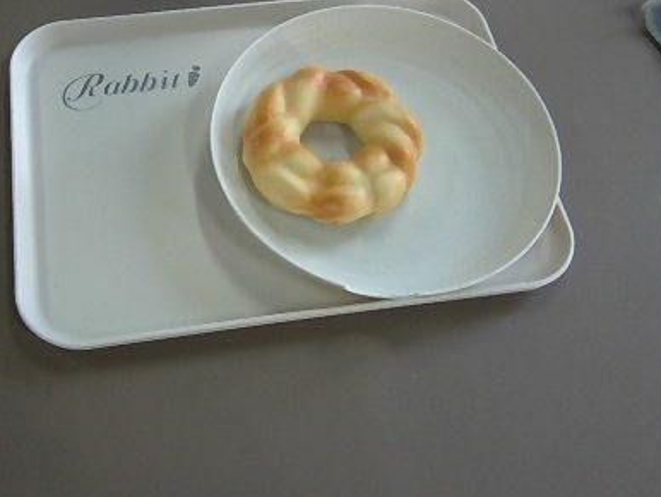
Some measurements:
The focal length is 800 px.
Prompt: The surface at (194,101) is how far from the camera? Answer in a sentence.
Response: It's about 48.6 cm away.

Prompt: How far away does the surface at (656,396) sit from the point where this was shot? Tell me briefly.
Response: Looks like 43.8 cm.

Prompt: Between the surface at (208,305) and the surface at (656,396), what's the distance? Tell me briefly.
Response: Just about 23.9 cm.

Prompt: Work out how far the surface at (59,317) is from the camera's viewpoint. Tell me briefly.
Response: Roughly 41.2 cm.

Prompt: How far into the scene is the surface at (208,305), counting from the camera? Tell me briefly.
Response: 42.6 cm from the camera.

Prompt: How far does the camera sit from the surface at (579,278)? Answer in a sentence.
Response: That's 46.4 cm.

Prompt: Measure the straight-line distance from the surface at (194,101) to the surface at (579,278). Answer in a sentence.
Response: The distance is about 24.8 cm.

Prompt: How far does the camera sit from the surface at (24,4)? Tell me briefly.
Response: 50.5 cm.

